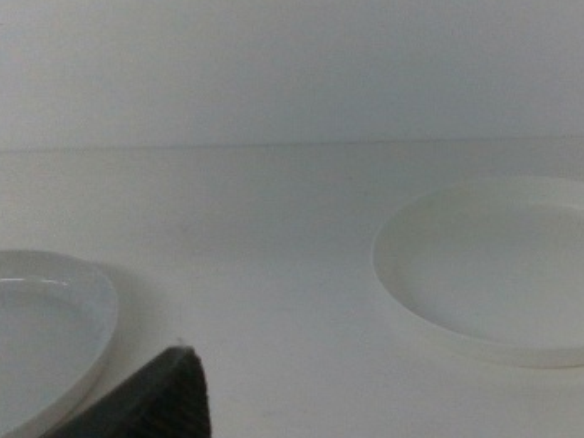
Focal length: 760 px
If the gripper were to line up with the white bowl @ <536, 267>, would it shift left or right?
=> Right
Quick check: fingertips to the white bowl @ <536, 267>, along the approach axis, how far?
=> 32.0 cm
